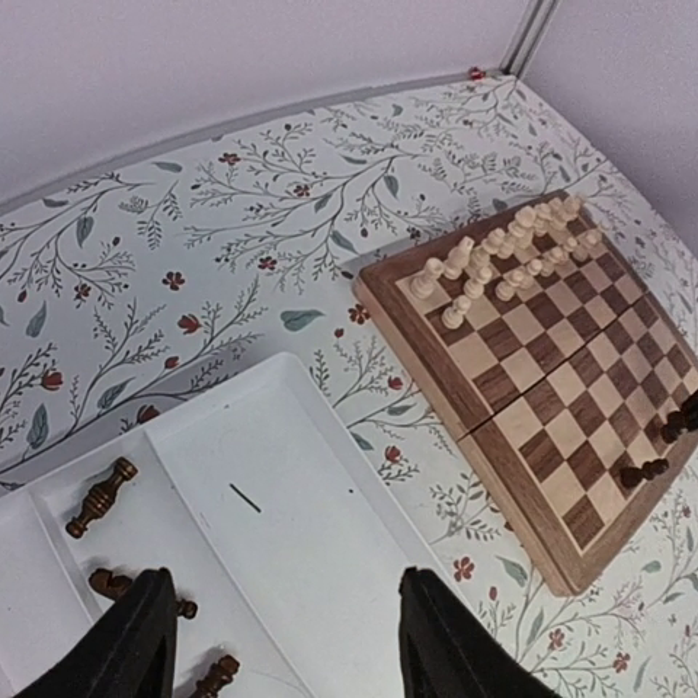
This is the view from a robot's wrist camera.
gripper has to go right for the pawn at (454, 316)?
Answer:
yep
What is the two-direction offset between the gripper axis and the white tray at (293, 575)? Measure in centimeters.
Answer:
0.3 cm right and 15.9 cm down
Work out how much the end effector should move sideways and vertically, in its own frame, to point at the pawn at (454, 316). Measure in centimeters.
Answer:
11.9 cm right and 4.4 cm down
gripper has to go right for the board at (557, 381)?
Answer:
yep
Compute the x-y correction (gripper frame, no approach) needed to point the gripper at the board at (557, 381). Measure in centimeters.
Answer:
20.6 cm right and 8.7 cm down
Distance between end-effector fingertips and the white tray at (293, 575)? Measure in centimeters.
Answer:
20.4 cm
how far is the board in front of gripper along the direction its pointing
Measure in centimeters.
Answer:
23.3 cm
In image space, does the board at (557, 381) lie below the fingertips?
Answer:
nope
